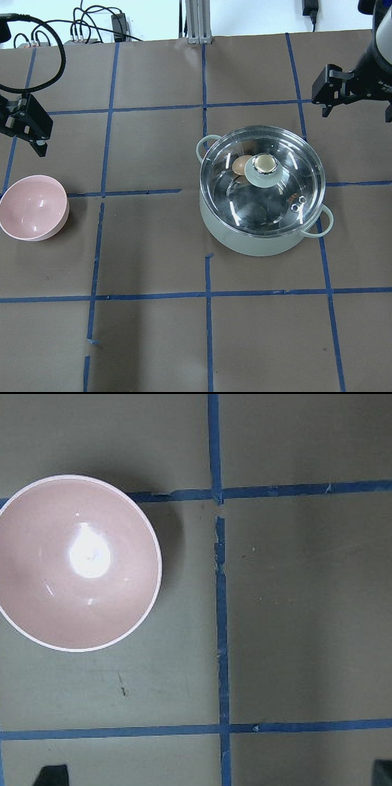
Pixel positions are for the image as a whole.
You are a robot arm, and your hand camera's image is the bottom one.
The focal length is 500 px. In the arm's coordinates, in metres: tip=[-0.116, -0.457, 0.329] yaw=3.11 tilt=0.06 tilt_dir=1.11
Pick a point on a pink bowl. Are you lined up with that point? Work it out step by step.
Pink bowl: pixel (74, 563)
Going straight down, the gripper lands at: (200, 600)
Offset right in the image: about -0.122 m
Offset up in the image: about 0.038 m
Image right, in the arm's axes = (cos(yaw), sin(yaw)) = (cos(3.11), sin(3.11)) = (-1.000, 0.032)
Image up, in the arm's axes = (-sin(yaw), cos(yaw)) = (-0.032, -1.000)
Move = offset right * image right + offset up * image up = -0.122 * (-1.000, 0.032) + 0.038 * (-0.032, -1.000) = (0.121, -0.042) m
Target = tip + move = (-0.116, -0.457) + (0.121, -0.042) = (0.005, -0.499) m
Length of the move = sqrt(0.121^2 + (-0.042)^2) = 0.128 m
Lined up (within 0.02 m)? 0.128 >= 0.02, so no
